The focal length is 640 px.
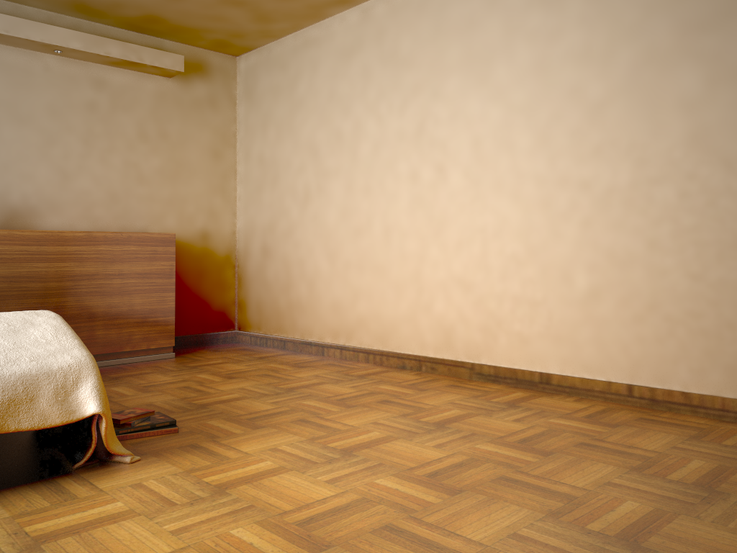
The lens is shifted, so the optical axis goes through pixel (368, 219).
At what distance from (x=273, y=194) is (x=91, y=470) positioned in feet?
10.4

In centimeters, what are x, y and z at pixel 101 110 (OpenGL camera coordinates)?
(-199, 81, -473)

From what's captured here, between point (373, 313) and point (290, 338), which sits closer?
point (373, 313)

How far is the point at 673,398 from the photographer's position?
2844mm

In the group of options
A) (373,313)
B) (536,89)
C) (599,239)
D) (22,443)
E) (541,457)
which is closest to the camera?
(541,457)

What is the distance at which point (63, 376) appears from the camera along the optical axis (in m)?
2.08

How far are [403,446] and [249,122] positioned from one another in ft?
12.0

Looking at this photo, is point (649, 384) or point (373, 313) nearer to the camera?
point (649, 384)

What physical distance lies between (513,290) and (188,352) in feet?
8.62

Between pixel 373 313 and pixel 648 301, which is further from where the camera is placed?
pixel 373 313

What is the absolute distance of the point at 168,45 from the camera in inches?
202

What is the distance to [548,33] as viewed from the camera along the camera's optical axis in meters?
3.37

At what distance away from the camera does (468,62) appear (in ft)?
12.3

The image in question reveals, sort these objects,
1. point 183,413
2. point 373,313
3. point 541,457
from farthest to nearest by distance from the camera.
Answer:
point 373,313 → point 183,413 → point 541,457

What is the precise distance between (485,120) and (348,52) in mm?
1345

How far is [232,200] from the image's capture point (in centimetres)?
547

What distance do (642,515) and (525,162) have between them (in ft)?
6.74

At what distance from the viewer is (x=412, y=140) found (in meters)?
4.05

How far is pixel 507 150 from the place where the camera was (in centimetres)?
353

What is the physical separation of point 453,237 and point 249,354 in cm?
188

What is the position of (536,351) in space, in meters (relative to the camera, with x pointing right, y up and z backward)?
(0.89, -0.69, -3.35)

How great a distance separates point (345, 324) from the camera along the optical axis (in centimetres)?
444

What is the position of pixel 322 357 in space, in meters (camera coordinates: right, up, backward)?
(-0.33, -0.98, -4.52)
